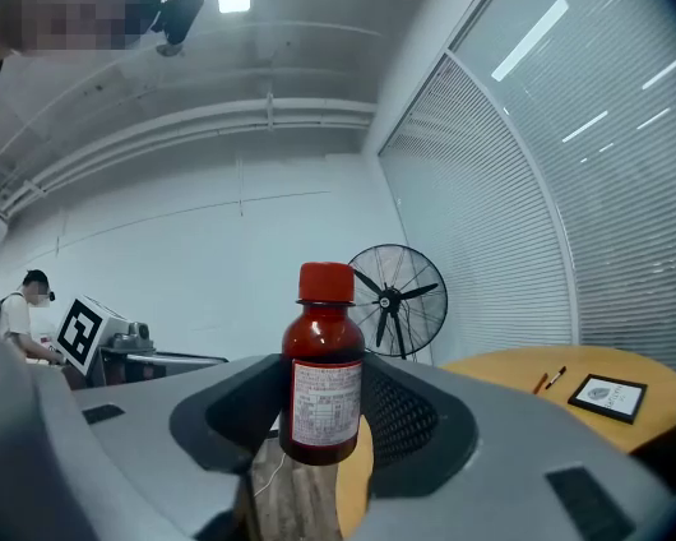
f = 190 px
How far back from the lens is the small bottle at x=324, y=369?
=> Maybe 9.8 cm.
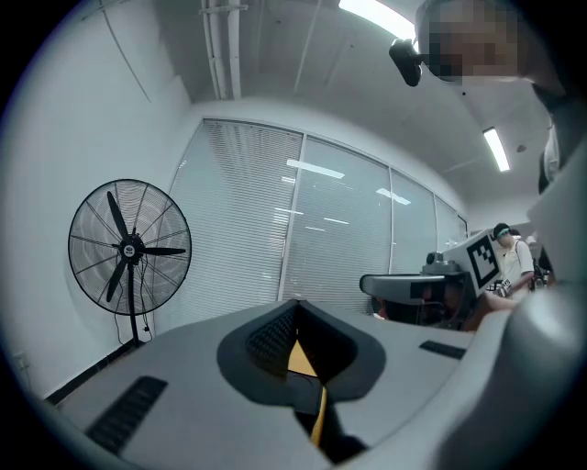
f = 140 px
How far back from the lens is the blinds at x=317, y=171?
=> Maybe 121.0 cm.
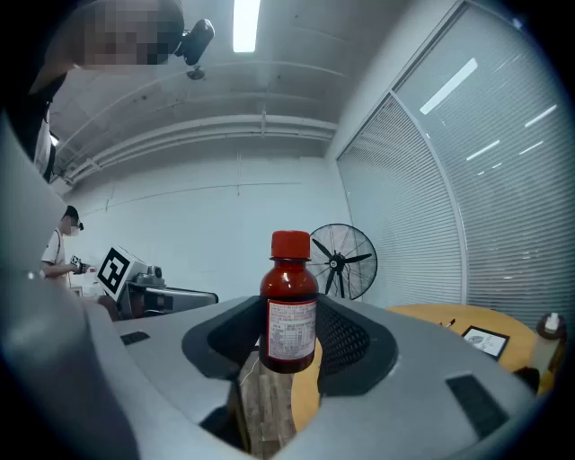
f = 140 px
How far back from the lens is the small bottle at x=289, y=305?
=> Maybe 9.4 cm.
